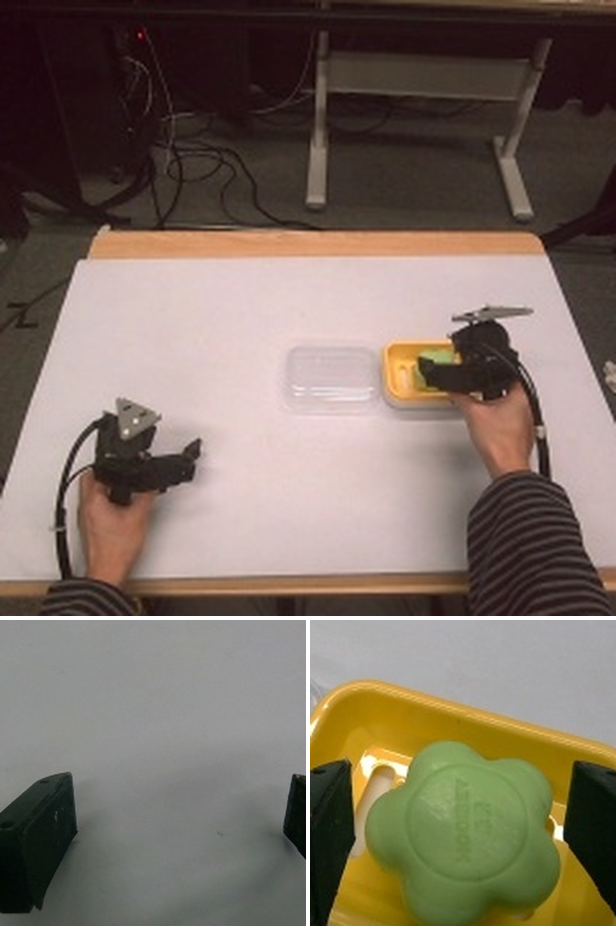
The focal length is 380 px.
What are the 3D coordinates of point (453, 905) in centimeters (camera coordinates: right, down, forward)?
(-0.3, 3.9, 11.1)

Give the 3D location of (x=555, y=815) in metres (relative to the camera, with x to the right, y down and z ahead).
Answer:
(0.038, 0.018, 0.162)

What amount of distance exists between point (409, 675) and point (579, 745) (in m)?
0.10

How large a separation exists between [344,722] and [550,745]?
83mm

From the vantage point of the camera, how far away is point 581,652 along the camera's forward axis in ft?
0.69

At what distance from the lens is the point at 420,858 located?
0.12 metres

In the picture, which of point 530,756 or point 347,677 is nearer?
point 530,756

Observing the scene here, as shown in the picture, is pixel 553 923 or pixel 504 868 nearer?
pixel 504 868

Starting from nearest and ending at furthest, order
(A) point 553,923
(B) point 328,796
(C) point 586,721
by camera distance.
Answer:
(B) point 328,796, (A) point 553,923, (C) point 586,721

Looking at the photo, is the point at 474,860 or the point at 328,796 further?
the point at 474,860

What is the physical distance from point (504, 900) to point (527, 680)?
0.403 ft

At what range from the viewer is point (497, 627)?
215mm

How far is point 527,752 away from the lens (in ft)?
0.50

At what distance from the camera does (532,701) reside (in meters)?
0.20

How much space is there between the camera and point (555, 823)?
0.16 meters

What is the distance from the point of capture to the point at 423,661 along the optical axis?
0.20 metres

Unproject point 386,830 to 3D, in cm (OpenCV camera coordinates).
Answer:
(-2.4, 1.8, 11.9)

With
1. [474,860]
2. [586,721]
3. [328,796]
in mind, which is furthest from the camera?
[586,721]

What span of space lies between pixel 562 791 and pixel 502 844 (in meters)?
0.05

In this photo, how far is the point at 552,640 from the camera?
213 mm

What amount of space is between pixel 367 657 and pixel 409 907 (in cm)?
14.0

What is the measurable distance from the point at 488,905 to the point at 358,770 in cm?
8.4

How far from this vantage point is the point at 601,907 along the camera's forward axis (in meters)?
0.13
